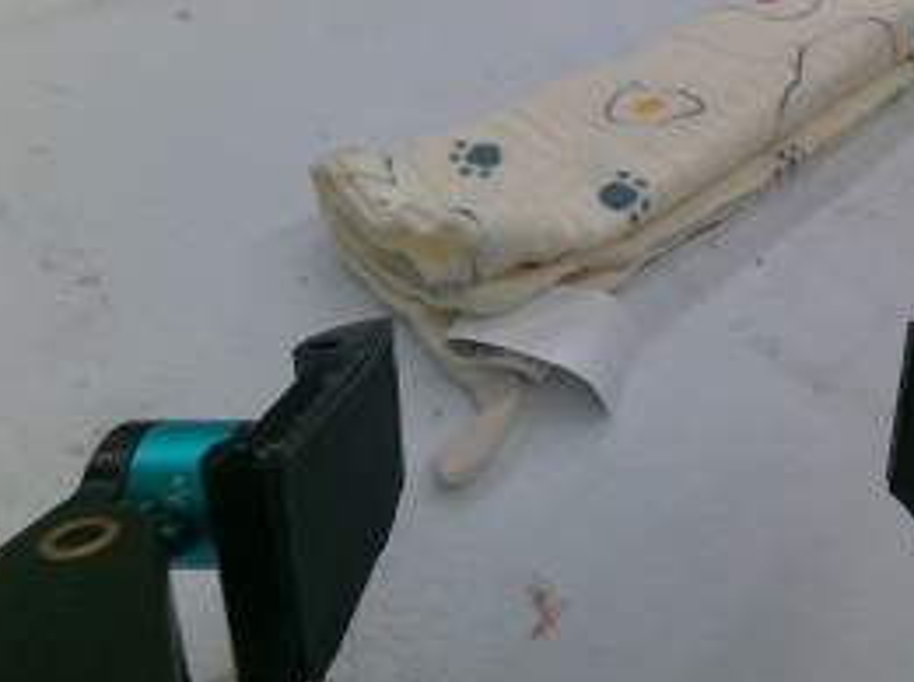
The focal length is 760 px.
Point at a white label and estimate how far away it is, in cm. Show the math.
Pixel: (576, 344)
Edges: (530, 376), (564, 291)
Span in the image = sqrt((564 - 530)**2 + (376 - 291)**2) = 92 px
Real span ~ 2.4 cm
Depth = focal length * real span / span in the image = 760 * 2.4 / 92 = 19.8 cm
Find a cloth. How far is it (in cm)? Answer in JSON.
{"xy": [656, 124], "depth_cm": 22.2}
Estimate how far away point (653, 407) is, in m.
0.190
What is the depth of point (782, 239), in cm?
23.3
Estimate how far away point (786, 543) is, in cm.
16.9
